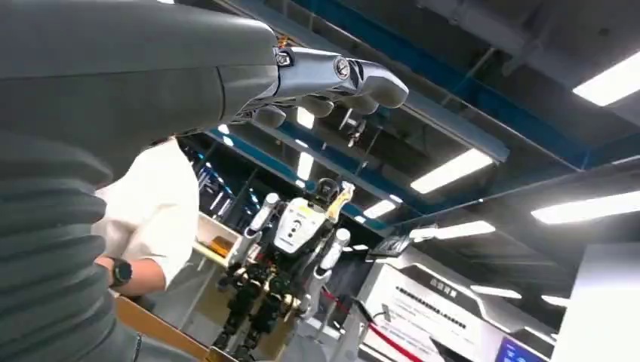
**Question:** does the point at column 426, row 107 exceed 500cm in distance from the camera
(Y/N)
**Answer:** N.

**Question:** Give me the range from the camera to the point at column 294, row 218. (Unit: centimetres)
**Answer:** Roughly 207.5cm.

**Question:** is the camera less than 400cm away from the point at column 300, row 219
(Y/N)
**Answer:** Y.

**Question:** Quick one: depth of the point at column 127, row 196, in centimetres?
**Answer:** Roughly 83.1cm.

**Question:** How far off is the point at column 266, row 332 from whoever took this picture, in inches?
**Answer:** Roughly 81.4in.

